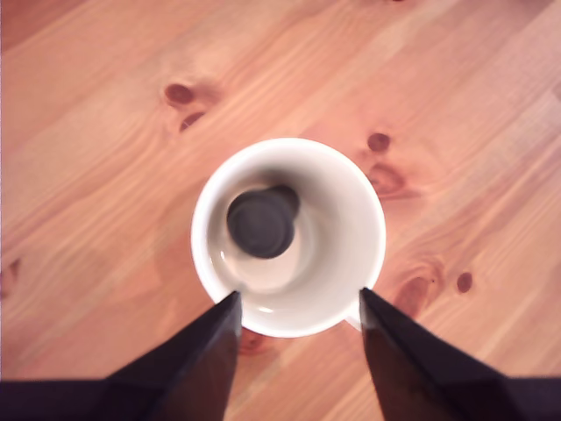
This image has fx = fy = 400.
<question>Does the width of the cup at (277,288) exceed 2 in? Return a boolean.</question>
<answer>True</answer>
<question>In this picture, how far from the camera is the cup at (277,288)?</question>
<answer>The distance from the camera to the cup at (277,288) is 10.0 in.</answer>
